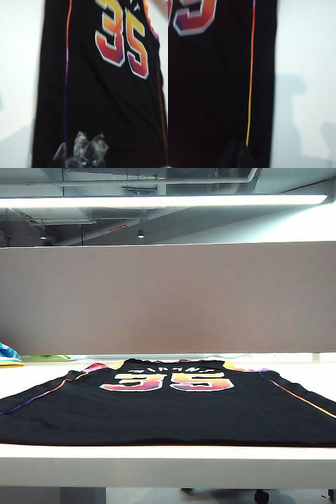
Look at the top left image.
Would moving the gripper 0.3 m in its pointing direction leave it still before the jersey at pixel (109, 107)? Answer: no
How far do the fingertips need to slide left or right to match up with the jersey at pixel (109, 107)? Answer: right: 0.055 m
